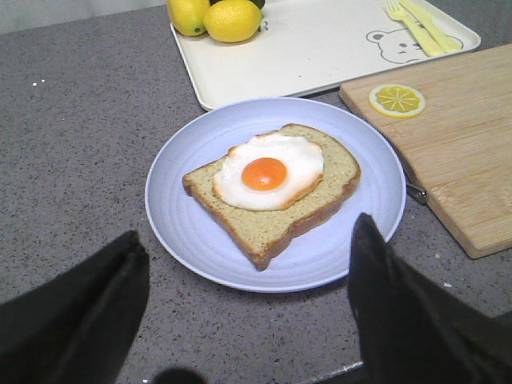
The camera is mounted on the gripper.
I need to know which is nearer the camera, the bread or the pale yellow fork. The bread.
